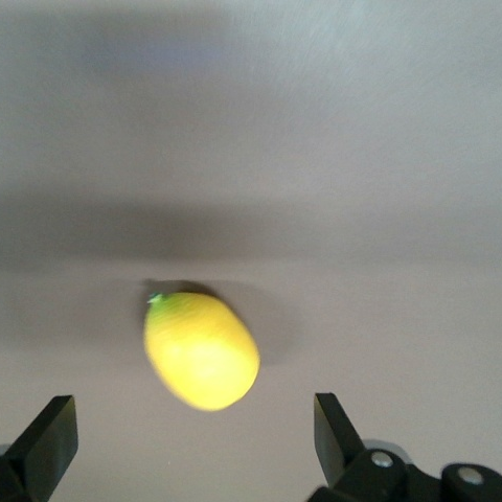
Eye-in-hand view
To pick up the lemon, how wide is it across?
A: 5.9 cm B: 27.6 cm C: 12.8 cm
A
